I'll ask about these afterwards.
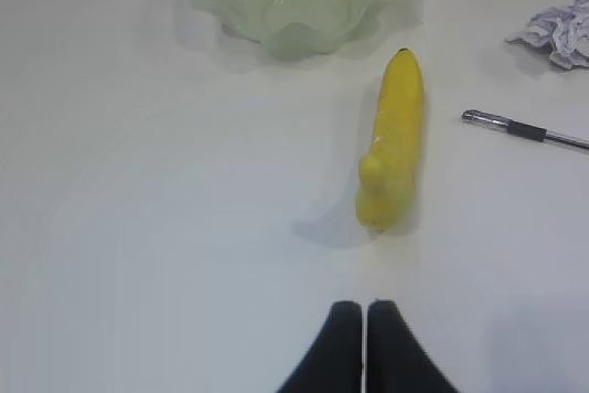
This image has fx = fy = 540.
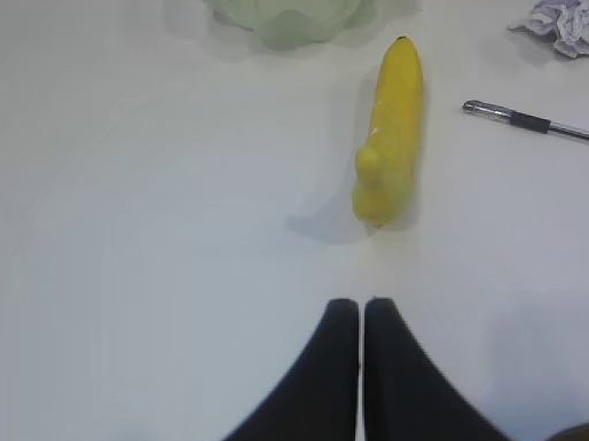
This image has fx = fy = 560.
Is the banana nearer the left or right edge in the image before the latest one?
right
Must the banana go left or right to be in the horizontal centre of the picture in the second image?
left
